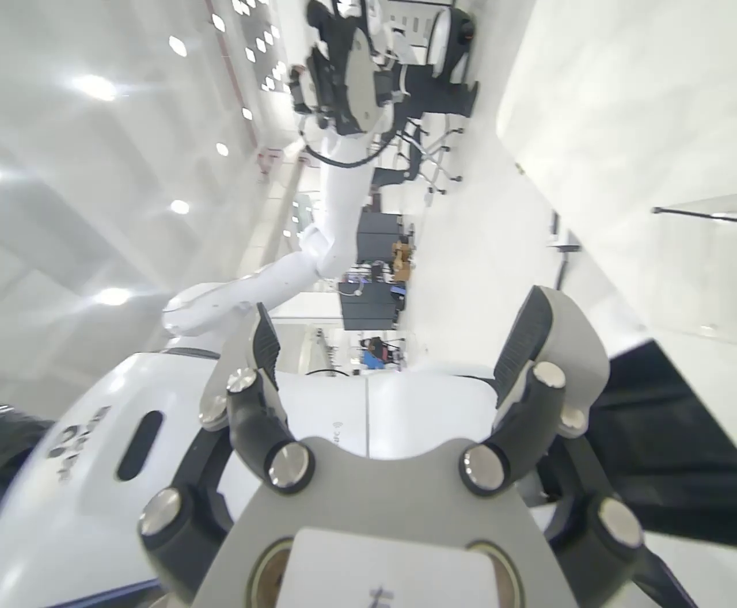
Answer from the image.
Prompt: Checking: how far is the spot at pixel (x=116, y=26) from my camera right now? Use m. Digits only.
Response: 3.27

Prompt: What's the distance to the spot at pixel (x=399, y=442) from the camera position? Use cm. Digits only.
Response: 33

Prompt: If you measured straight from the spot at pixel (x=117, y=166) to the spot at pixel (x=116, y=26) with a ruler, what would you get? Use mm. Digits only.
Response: 1763

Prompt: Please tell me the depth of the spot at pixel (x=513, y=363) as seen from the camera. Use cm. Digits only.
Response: 9

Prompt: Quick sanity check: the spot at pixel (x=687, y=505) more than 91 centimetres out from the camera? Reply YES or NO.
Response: NO

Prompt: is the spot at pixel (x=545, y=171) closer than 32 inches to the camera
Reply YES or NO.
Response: YES

